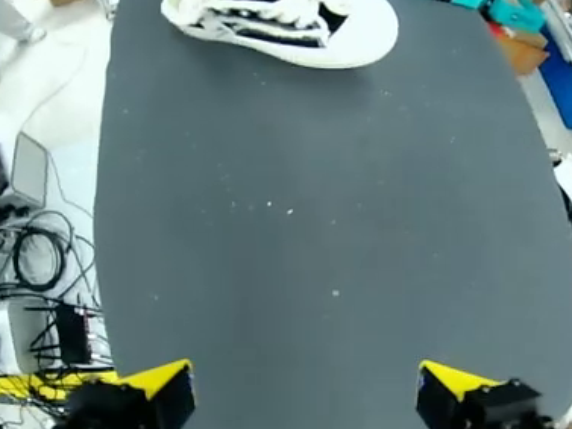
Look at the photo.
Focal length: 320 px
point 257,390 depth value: 28.8 centimeters
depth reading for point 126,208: 31.7 centimeters
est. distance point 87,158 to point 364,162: 103.2 centimeters
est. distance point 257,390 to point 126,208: 23.7 centimeters
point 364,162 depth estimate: 36.1 centimeters
